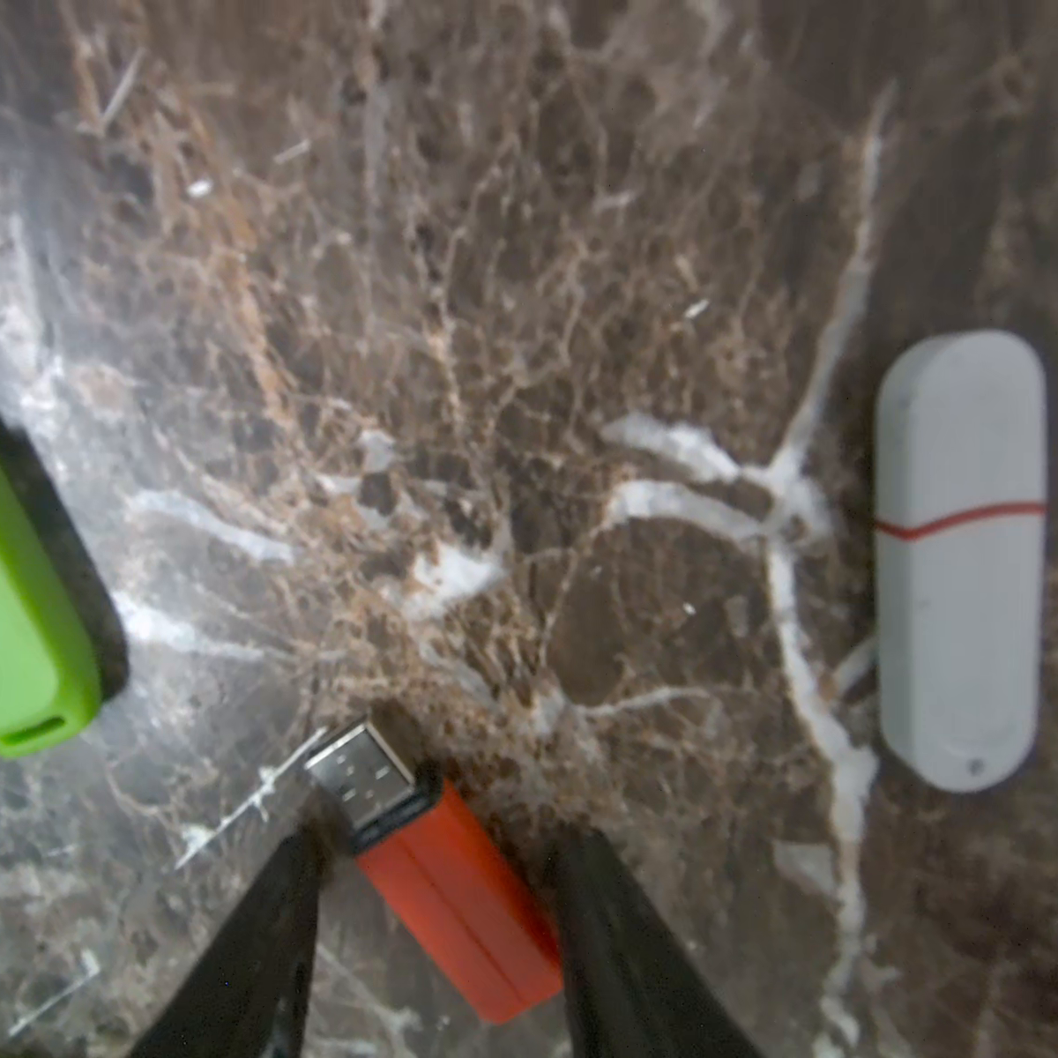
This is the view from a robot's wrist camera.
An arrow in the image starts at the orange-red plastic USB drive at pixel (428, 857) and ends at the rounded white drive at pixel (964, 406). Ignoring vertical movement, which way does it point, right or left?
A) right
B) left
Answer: A) right
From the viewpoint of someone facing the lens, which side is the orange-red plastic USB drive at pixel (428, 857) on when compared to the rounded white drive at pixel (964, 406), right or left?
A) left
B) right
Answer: B) right
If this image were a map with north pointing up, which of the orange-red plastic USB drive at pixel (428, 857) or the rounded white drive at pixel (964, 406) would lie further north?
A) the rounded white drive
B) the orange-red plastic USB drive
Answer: A) the rounded white drive
